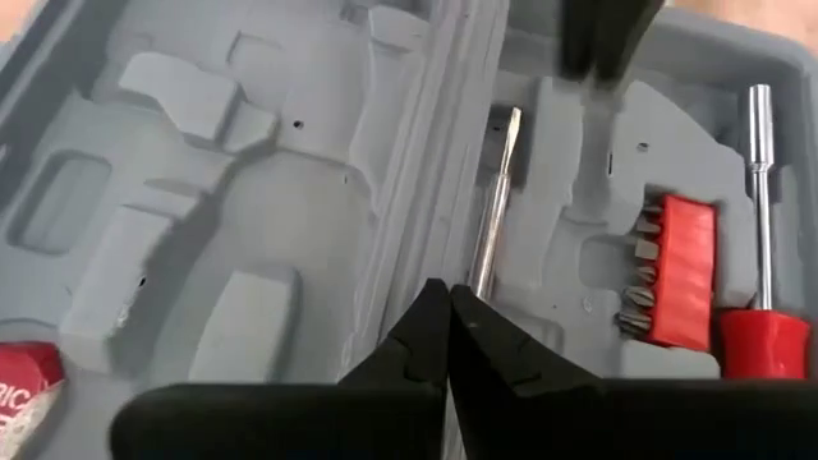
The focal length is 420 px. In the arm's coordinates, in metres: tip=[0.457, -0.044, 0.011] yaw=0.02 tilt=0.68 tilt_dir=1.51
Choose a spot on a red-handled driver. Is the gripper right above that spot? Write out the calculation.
Red-handled driver: pixel (761, 243)
Spot straight below the gripper: (440, 316)
Gap right in the picture ≈ 0.114 m
Gap up in the picture ≈ 0.026 m
Picture right, in the arm's axes = (cos(yaw), sin(yaw)) = (cos(0.02), sin(0.02)) = (1.000, 0.020)
Picture up, in the arm's axes = (-sin(yaw), cos(yaw)) = (-0.020, 1.000)
Move = gap right × picture right + gap up × picture up = 0.114 × (1.000, 0.020) + 0.026 × (-0.020, 1.000) = (0.113, 0.028) m
New position = tip + move = (0.457, -0.044) + (0.113, 0.028) = (0.570, -0.016) m
Length of the move = √(0.113² + 0.028²) = 0.116 m
Lined up (within 0.02 m)? 0.116 ≥ 0.02, so no
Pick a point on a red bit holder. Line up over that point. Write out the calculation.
Red bit holder: pixel (684, 284)
Spot straight below the gripper: (440, 316)
Gap right in the picture ≈ 0.082 m
Gap up in the picture ≈ 0.011 m
Picture right, in the arm's axes = (cos(yaw), sin(yaw)) = (cos(0.02), sin(0.02)) = (1.000, 0.020)
Picture up, in the arm's axes = (-sin(yaw), cos(yaw)) = (-0.020, 1.000)
Move = gap right × picture right + gap up × picture up = 0.082 × (1.000, 0.020) + 0.011 × (-0.020, 1.000) = (0.082, 0.013) m
New position = tip + move = (0.457, -0.044) + (0.082, 0.013) = (0.539, -0.031) m
Length of the move = √(0.082² + 0.013²) = 0.083 m
Lined up before the move (within 0.02 m)? 0.083 ≥ 0.02, so no
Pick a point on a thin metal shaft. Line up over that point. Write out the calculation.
Thin metal shaft: pixel (492, 197)
Spot straight below the gripper: (440, 316)
Gap right in the picture ≈ 0.017 m
Gap up in the picture ≈ 0.038 m
Picture right, in the arm's axes = (cos(yaw), sin(yaw)) = (cos(0.02), sin(0.02)) = (1.000, 0.020)
Picture up, in the arm's axes = (-sin(yaw), cos(yaw)) = (-0.020, 1.000)
Move = gap right × picture right + gap up × picture up = 0.017 × (1.000, 0.020) + 0.038 × (-0.020, 1.000) = (0.016, 0.038) m
New position = tip + move = (0.457, -0.044) + (0.016, 0.038) = (0.473, -0.006) m
Length of the move = √(0.016² + 0.038²) = 0.041 m
Lined up before the move (within 0.02 m)? 0.041 ≥ 0.02, so no
